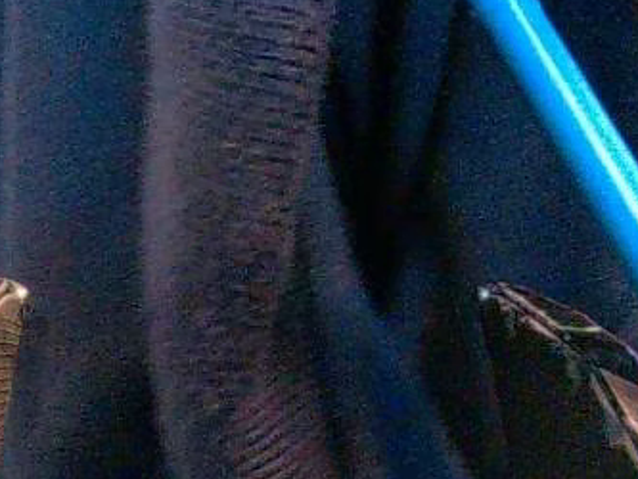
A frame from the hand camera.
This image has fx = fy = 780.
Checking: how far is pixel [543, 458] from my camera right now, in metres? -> It's about 0.094 metres away.
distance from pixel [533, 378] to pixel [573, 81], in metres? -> It's about 0.035 metres.
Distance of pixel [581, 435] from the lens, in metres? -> Depth: 0.088 metres.
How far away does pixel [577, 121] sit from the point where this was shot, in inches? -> 3.4 inches or so.
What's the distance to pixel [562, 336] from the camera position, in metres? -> I'd estimate 0.093 metres.
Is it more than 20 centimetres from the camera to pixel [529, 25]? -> no
